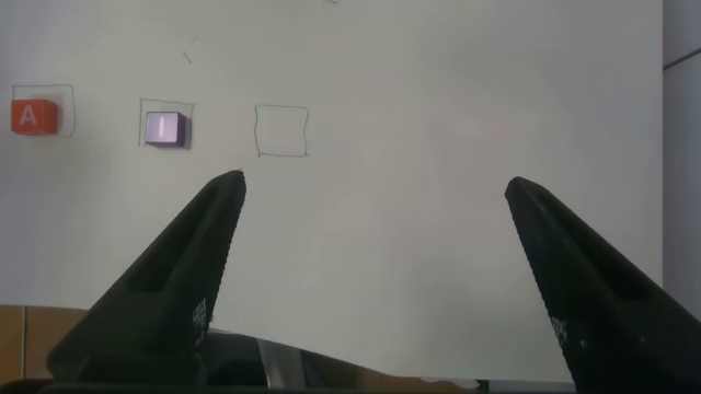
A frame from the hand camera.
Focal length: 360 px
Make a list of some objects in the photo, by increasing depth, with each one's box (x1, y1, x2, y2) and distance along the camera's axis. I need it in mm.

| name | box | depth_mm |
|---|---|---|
| red letter block | [11, 100, 58, 136] | 320 |
| purple cube | [146, 112, 187, 148] | 321 |

